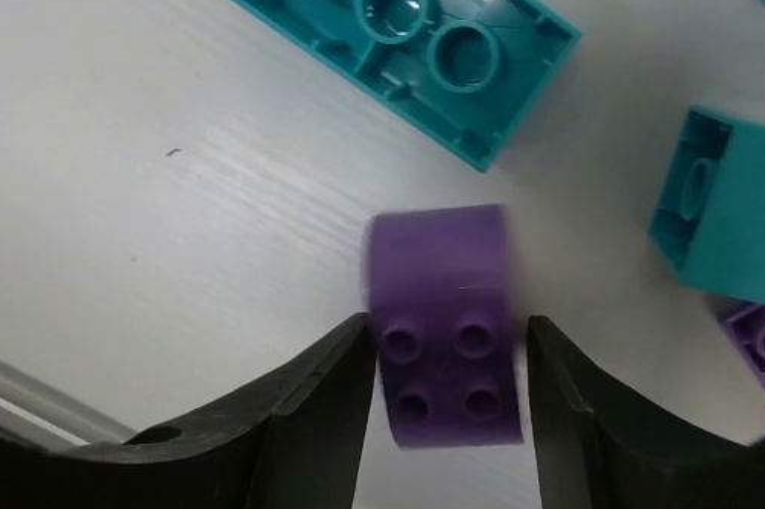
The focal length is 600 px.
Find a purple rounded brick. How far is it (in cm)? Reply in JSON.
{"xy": [437, 265], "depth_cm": 13.1}
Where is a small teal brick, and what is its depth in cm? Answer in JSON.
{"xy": [749, 184], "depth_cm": 10.4}
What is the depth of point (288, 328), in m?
0.156
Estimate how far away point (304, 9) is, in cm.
11.3
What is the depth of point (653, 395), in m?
0.154
